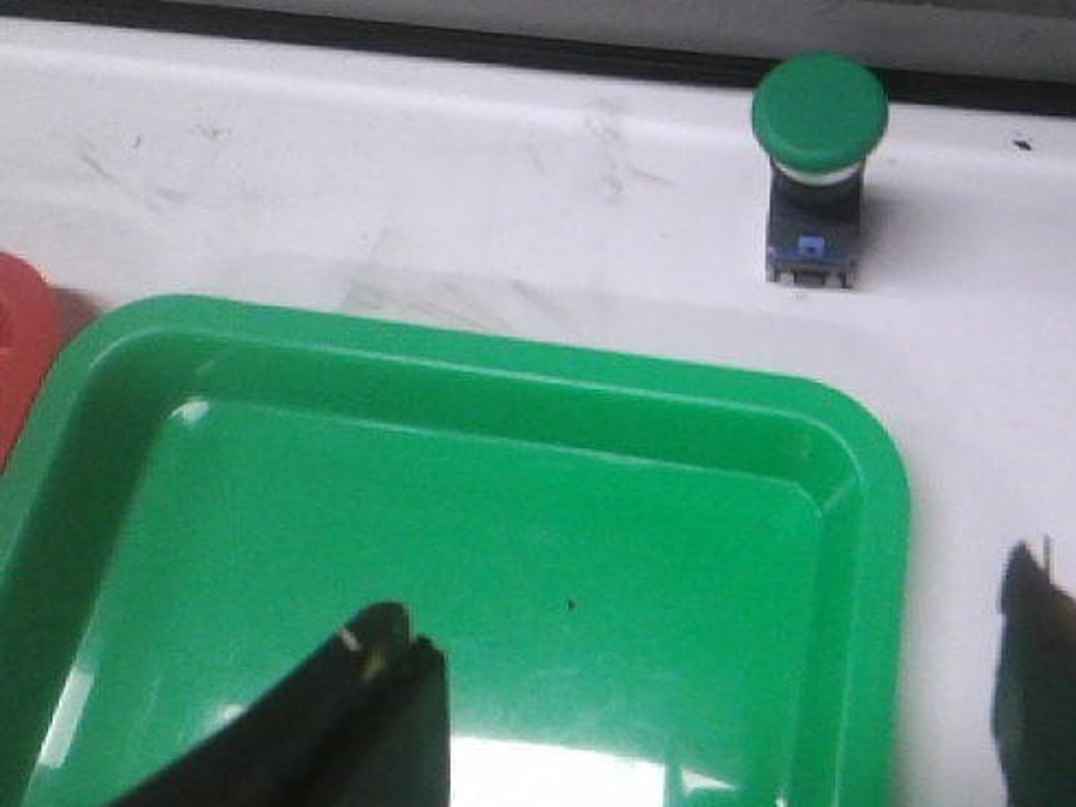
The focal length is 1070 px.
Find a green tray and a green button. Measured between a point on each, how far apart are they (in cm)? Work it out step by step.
Green tray: pixel (644, 552), depth ≈ 32.7 cm
Green button: pixel (819, 103), depth ≈ 30.1 cm
Offset in the image plane ≈ 13.9 cm
Depth offset = 32.7 - 30.1 = 2.6 cm
Total distance = √(offset in the image plane² + depth offset²) = √(13.9² + 2.6²) = 14.1 cm
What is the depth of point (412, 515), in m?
0.334
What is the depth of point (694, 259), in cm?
36.7
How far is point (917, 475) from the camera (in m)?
0.333
